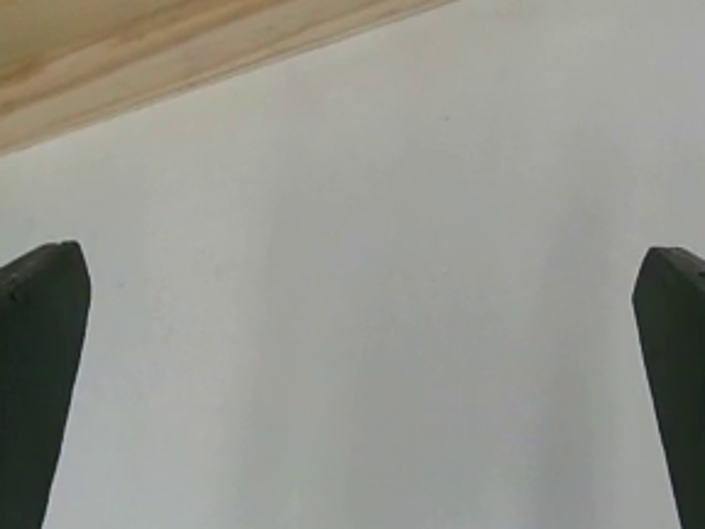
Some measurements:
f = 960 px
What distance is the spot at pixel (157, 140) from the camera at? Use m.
Around 0.510 m.
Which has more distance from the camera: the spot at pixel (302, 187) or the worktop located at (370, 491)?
The spot at pixel (302, 187).
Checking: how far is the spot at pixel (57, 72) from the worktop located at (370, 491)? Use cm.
Around 26.1 cm.
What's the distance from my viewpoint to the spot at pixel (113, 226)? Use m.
Around 0.500 m.
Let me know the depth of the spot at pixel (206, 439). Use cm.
Around 44.1 cm.
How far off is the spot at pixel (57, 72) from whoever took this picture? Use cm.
Around 48.5 cm.
